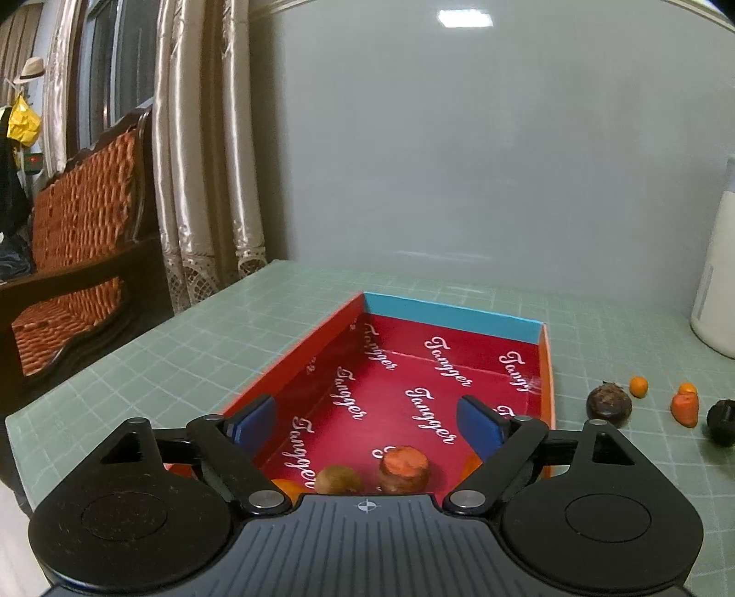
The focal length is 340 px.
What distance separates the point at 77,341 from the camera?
52.5 cm

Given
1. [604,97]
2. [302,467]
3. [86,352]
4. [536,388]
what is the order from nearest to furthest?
1. [302,467]
2. [536,388]
3. [604,97]
4. [86,352]

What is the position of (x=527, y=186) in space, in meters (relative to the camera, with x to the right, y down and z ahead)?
(0.232, -0.190, 0.437)

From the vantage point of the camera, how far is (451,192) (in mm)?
492

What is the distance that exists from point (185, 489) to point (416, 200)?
1.727ft

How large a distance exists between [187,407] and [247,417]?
0.619ft

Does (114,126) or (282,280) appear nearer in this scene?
(282,280)

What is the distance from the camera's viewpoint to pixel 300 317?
1.306ft

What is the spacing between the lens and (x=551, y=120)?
14.94 inches

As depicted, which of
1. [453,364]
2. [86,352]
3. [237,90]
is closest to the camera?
[453,364]

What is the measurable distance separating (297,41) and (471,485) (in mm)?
701

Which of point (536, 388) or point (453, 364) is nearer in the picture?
point (536, 388)

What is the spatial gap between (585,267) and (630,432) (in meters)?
0.311

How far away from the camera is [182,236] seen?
548 mm

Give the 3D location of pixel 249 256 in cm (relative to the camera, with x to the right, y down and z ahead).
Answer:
(-22.4, -11.5, 61.7)

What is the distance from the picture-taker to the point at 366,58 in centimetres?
45.0

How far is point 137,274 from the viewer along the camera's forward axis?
0.623 metres

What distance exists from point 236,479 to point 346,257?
1.880ft

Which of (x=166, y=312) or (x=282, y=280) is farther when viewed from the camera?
(x=166, y=312)

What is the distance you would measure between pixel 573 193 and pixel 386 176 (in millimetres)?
297

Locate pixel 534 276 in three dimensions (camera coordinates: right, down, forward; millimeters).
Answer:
(256, -63, 484)

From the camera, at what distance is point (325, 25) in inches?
17.44

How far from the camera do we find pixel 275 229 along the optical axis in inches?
26.02
